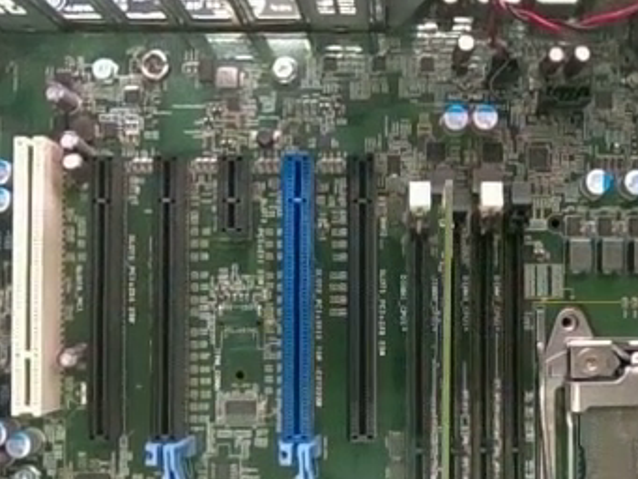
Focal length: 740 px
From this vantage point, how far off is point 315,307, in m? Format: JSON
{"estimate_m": 0.243}

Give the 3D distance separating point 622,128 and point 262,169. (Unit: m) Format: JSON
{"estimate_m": 0.120}

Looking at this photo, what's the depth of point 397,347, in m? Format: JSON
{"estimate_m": 0.239}

